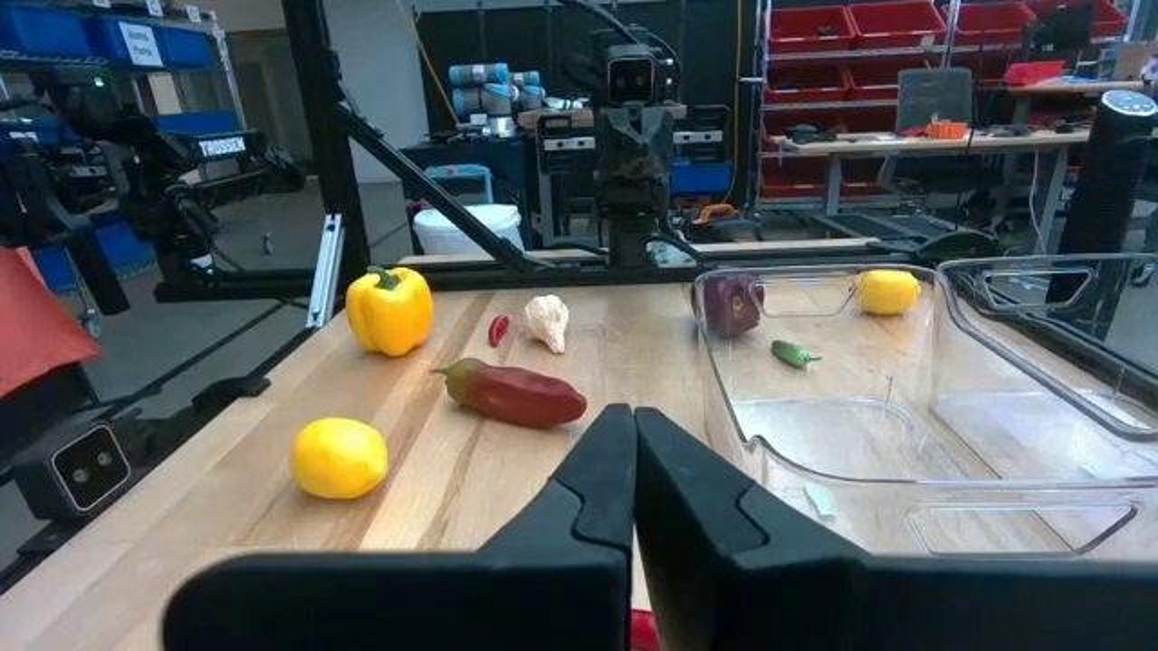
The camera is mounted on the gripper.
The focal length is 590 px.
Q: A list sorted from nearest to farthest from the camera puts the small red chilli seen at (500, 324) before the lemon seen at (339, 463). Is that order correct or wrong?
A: Wrong
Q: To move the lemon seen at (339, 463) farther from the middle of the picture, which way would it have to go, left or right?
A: Left
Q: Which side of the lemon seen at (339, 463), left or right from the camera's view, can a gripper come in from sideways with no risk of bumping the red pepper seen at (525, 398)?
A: Left
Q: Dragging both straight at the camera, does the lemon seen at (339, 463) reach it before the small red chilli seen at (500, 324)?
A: Yes
